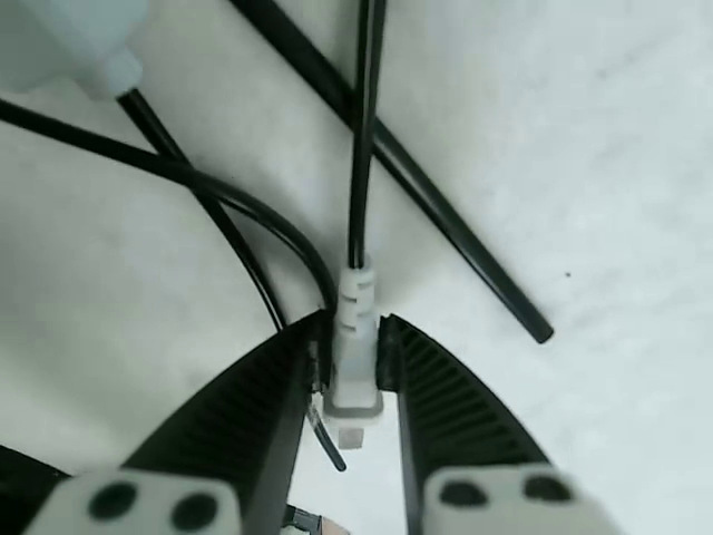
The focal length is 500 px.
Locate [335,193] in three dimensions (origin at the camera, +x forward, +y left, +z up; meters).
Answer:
(0.109, 0.007, 0.016)

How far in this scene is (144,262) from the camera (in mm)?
129

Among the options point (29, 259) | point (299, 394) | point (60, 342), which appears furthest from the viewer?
point (60, 342)

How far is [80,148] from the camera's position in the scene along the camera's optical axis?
10.6 centimetres

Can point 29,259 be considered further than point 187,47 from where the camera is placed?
Yes

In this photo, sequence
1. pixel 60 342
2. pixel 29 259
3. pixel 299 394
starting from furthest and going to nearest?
pixel 60 342 > pixel 29 259 > pixel 299 394

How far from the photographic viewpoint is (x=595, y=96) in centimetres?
9.0

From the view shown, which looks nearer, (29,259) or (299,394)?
(299,394)

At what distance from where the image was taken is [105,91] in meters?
0.09

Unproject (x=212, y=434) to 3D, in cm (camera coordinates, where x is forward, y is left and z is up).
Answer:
(9.0, 2.8, -3.0)

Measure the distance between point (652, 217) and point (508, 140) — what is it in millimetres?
35

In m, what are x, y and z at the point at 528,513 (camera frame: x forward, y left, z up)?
(0.071, -0.023, -0.034)

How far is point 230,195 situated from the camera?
0.352ft

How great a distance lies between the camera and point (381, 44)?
8.8cm

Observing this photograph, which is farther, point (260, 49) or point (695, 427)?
point (695, 427)

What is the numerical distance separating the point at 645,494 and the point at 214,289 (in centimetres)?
15.8

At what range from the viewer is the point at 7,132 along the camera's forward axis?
0.11 meters

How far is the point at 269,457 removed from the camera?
3.43 inches

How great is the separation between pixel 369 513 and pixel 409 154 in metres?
0.16

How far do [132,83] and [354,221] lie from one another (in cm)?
4.8

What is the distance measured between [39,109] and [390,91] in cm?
7.3

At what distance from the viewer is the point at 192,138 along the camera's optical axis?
0.343 feet

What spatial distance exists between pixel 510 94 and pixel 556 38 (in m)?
0.01
